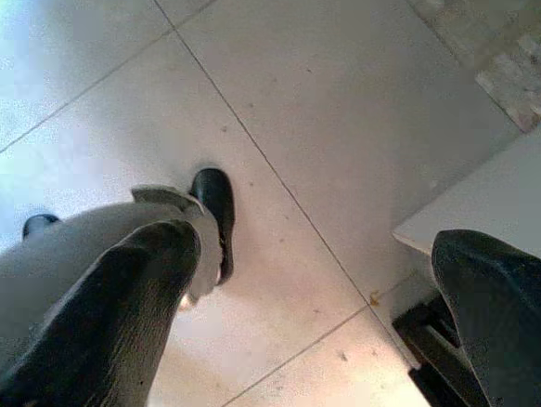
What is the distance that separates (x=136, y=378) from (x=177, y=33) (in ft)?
2.10

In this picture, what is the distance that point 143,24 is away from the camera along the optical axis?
24.12 inches

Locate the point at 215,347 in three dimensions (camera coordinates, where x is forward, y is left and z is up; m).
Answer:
(0.666, 0.096, -0.255)

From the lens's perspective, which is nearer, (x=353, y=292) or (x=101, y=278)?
(x=101, y=278)

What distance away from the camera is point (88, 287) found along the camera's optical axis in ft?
0.22

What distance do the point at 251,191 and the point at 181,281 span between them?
21.52 inches

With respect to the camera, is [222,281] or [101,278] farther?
[222,281]

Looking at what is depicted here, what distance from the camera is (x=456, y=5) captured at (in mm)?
603

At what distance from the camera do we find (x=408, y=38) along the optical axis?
0.61 meters

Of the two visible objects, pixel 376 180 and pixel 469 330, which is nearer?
pixel 469 330

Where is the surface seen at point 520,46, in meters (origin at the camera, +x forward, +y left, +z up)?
(0.609, -0.417, 0.262)

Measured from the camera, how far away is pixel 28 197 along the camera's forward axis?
2.097ft

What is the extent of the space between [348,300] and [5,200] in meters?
0.61

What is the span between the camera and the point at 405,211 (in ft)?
2.09

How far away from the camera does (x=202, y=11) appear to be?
612 mm

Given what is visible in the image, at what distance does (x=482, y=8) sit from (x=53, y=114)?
2.395ft

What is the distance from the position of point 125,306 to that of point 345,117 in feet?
1.98

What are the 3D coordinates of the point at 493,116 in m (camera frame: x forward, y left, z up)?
(0.625, -0.381, 0.148)

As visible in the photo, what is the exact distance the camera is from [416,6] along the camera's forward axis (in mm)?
604

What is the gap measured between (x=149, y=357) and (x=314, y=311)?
2.013 feet

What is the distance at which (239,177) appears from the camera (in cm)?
63.9
